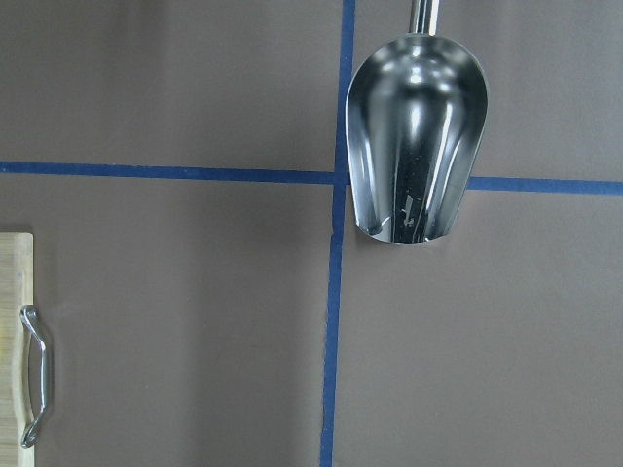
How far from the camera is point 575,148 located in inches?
13.37

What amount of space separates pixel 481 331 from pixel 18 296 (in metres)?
0.38

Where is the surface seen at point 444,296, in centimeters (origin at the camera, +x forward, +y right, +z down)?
(35.1, 10.3, 5.0)

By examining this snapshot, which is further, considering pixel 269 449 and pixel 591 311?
pixel 269 449

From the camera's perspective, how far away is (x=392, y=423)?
0.36 m

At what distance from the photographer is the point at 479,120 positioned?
30.7 cm

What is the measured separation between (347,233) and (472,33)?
181mm

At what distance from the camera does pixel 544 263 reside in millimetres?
344

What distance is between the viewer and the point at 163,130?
37.2 cm

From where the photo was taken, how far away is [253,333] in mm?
367

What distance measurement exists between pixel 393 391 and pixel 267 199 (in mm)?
183

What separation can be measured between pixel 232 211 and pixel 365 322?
5.51 inches

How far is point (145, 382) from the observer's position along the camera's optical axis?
0.38 metres

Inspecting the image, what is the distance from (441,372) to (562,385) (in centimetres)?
9.1

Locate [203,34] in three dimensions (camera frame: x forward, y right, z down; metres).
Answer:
(0.367, -0.089, -0.161)

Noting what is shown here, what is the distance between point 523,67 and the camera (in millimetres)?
342

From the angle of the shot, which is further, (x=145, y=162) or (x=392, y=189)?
(x=145, y=162)

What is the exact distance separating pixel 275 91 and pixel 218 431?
0.28 m

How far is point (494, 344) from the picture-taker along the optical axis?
0.35 meters

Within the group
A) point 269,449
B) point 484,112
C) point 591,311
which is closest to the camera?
point 484,112

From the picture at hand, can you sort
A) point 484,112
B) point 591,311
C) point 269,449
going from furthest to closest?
1. point 269,449
2. point 591,311
3. point 484,112

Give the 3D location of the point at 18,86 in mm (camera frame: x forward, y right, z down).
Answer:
(384, -253, -125)
